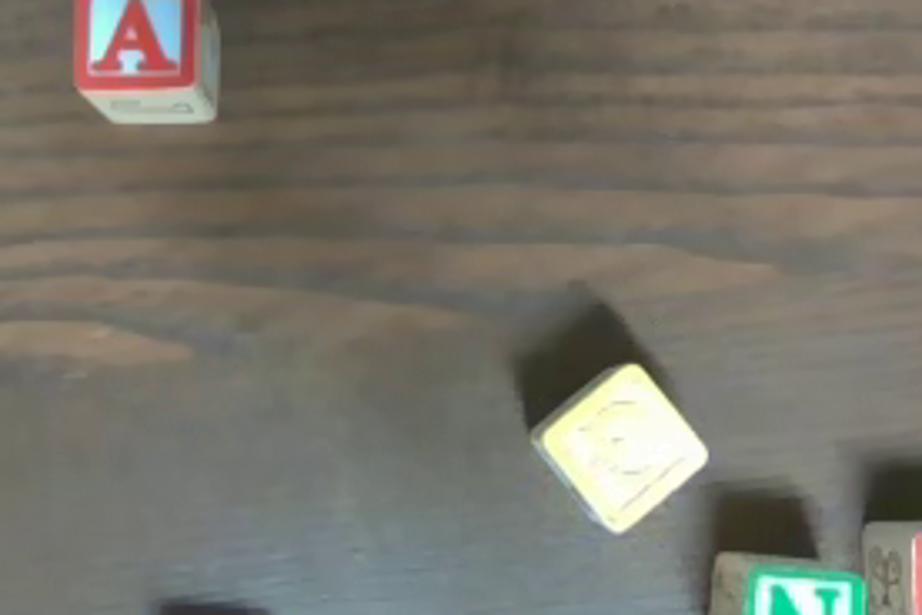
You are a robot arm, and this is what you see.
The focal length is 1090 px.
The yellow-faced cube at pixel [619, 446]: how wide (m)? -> Probably around 0.031 m.
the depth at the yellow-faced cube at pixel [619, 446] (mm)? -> The camera is 261 mm from the yellow-faced cube at pixel [619, 446].
